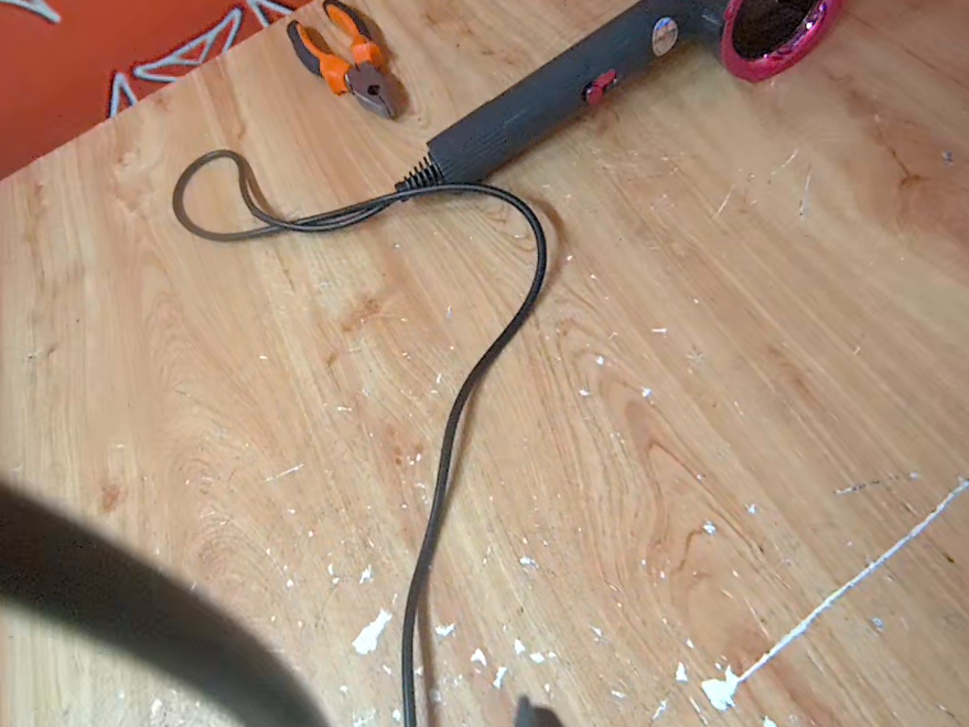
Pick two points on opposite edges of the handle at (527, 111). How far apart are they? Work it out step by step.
Physical span ≈ 16.4 cm
Edges: (436, 173), (684, 6)
Apparent span = sqrt((684 - 436)^2 + (173 - 6)^2) = 299 px
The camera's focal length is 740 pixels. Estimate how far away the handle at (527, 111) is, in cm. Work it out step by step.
Distance from the camera = focal length * physical span / apparent span = 740 * 16.4 / 299 = 40.6 cm
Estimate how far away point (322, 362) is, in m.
0.415
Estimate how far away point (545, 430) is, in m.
0.351
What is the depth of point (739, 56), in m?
0.414
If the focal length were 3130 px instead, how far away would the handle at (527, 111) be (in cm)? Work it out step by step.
Distance from the camera = focal length * physical span / apparent span = 3130 * 16.4 / 299 = 171.7 cm
